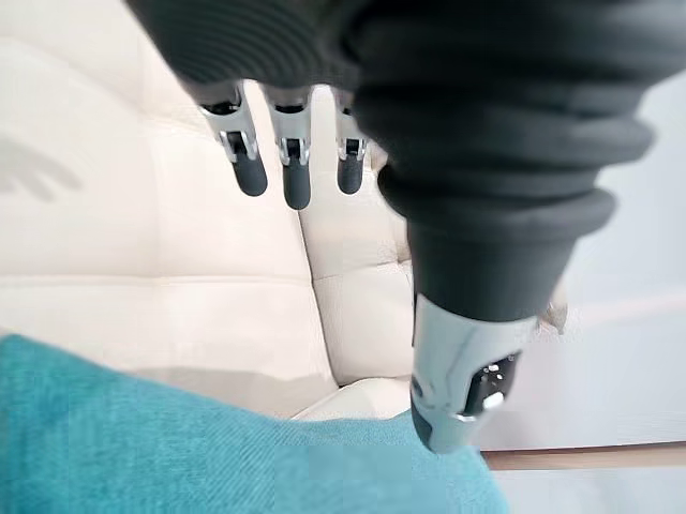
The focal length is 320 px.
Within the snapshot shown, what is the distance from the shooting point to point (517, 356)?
0.074m

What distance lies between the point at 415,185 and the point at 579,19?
1.22 inches

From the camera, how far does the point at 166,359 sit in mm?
296

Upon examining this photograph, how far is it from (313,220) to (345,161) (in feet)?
1.627

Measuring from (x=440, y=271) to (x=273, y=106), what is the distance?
117 mm

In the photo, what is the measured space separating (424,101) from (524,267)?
34mm

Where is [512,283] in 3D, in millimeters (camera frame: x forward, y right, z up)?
(61, 31, -4)

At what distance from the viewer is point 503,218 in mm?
56

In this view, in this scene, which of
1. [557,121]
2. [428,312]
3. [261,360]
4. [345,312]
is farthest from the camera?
[345,312]

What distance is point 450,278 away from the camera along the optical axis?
0.208 feet

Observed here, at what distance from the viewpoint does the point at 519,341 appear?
7.0 cm

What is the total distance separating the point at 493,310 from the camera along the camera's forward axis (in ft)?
0.208

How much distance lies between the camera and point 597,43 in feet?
0.140

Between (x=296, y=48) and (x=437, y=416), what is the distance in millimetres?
91

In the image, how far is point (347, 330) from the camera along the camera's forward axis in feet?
1.990

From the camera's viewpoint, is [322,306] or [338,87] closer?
[338,87]

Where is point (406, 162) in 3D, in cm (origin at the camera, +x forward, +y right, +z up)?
(6.0, 1.1, 1.9)

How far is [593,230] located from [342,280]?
1.863ft

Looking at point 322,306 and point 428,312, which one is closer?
point 428,312

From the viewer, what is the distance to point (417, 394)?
85mm

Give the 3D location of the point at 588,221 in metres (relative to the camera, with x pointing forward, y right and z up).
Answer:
(0.058, 0.043, 0.008)

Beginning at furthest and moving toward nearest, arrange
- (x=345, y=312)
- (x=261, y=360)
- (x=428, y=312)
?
(x=345, y=312)
(x=261, y=360)
(x=428, y=312)
